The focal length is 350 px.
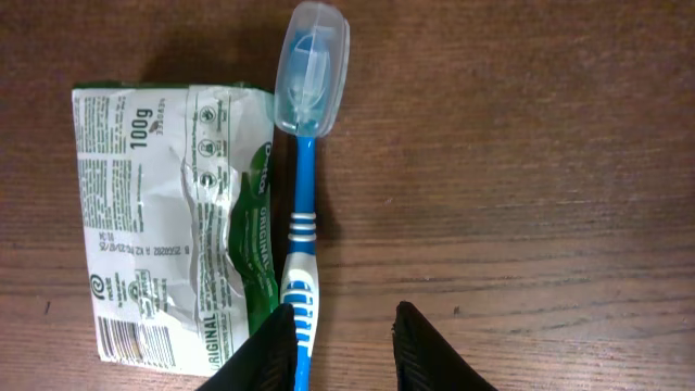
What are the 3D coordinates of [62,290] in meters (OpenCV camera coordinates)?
(-0.115, 0.038, 0.139)

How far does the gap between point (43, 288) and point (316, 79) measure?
0.458 ft

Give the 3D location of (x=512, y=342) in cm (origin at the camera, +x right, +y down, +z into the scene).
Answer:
(5.7, 5.1, 12.3)

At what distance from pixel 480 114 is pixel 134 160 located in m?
0.10

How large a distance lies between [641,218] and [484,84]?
0.218 feet

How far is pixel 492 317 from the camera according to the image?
12.2 centimetres

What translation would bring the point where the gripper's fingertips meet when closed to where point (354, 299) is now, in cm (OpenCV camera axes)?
(0.3, 0.3, 3.1)

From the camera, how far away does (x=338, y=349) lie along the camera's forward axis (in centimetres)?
13.0

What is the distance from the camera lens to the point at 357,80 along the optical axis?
11.5cm

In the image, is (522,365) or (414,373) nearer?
(414,373)

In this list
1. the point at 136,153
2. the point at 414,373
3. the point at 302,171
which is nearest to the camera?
the point at 414,373

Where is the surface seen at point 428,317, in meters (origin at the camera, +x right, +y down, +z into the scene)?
(0.028, 0.043, 0.125)

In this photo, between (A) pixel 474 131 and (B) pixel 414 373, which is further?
(A) pixel 474 131

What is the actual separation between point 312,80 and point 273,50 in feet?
0.10

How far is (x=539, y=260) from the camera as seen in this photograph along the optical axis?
0.385ft

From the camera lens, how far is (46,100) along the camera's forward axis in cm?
12.8

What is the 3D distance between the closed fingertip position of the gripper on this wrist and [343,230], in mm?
36

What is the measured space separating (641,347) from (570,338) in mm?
23

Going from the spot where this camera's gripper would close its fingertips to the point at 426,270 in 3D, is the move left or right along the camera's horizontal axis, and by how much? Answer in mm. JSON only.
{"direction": "right", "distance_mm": 28}

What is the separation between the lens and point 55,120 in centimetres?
12.9

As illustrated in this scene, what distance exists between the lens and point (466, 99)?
11.2 centimetres

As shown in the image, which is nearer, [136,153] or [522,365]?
[136,153]

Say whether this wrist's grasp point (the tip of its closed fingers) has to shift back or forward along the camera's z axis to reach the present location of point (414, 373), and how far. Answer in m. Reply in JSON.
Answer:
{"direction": "back", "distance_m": 0.024}

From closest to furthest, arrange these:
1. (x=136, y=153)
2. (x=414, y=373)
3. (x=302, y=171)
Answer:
(x=414, y=373)
(x=136, y=153)
(x=302, y=171)

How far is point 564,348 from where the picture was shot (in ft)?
0.40

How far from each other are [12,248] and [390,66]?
0.16m

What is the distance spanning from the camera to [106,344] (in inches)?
4.17
